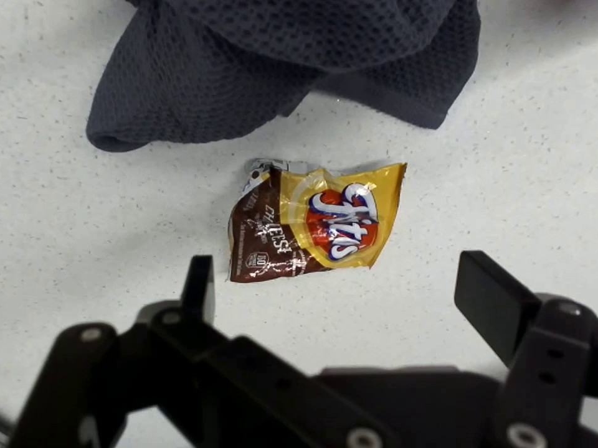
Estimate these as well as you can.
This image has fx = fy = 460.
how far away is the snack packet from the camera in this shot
roughly 33.0 cm
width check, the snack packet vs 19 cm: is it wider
no
